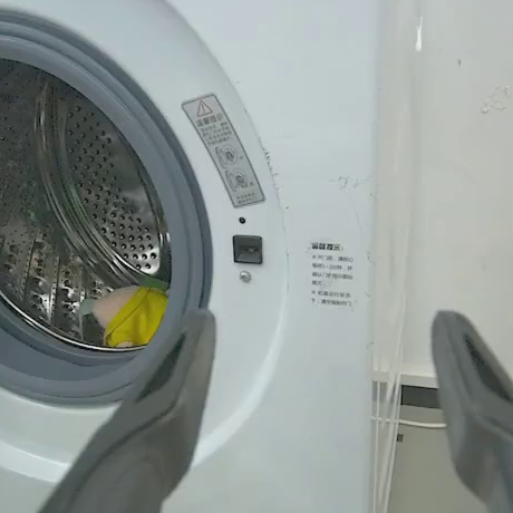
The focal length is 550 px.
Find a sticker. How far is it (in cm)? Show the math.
Position in the image: (204, 108)
Edges: (198, 98), (252, 203)
Size in the image = √((252 − 198)² + (203 − 98)²) = 118 px
True size ≈ 8.1 cm
Distance = focal length × true size / size in the image = 550 × 8.1 / 118 = 37.8 cm
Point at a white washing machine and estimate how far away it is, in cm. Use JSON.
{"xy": [40, 206], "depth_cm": 69.3}
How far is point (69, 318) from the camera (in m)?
0.659
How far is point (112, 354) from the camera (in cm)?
57.9
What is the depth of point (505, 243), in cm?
87.0
